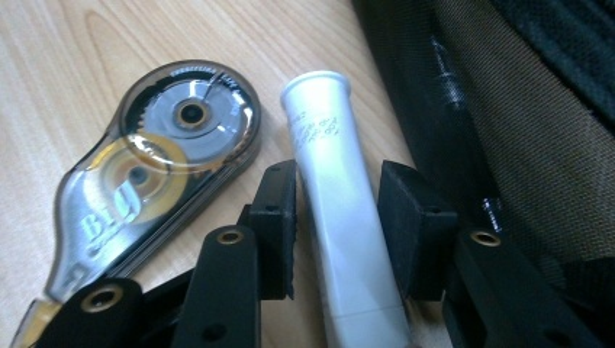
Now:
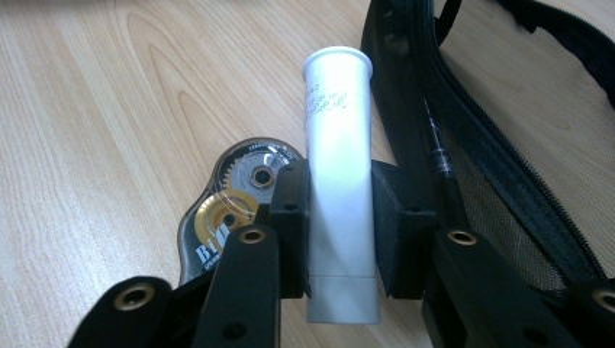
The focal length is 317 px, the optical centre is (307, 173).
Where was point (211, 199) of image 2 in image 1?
[111, 148]
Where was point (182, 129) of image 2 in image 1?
[87, 60]
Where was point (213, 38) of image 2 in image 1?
out of view
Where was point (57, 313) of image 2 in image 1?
out of view
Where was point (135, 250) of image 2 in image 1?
[1, 227]
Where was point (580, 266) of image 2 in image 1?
out of view
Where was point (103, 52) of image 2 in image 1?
out of view
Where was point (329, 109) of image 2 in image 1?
moved
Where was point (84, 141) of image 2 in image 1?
out of view
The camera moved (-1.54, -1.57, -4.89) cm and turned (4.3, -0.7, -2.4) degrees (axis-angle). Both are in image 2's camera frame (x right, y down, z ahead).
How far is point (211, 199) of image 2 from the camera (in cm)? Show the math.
Same point in image 1: (111, 148)
Lens distortion: small
With the camera's turn undone = (111, 148) rotated by (-4.3, 0.7, 2.4) degrees = (118, 164)
Parallax in x = 118 - 211 = -93 px
Pixels from centre = 118 - 307 = -189 px
Depth = (focal length · move right - pixels from centre · move ahead) / parallax = (317 · (-1.54) - (-189) · (-4.89)) / (-93) = (-488.18 - 924.21) / (-93) = -1412.39 / (-93) = 15.2 cm
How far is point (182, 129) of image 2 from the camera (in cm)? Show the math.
Same point in image 1: (87, 60)
Lens distortion: small
With the camera's turn undone = (87, 60) rotated by (-4.3, 0.7, 2.4) degrees = (102, 78)
Parallax in x = 102 - 182 = -80 px
Pixels from centre = 102 - 307 = -205 px
Depth = (focal length · move right - pixels from centre · move ahead) / parallax = (317 · (-1.54) - (-205) · (-4.89)) / (-80) = (-488.18 - 1002.45) / (-80) = -1490.63 / (-80) = 18.6 cm
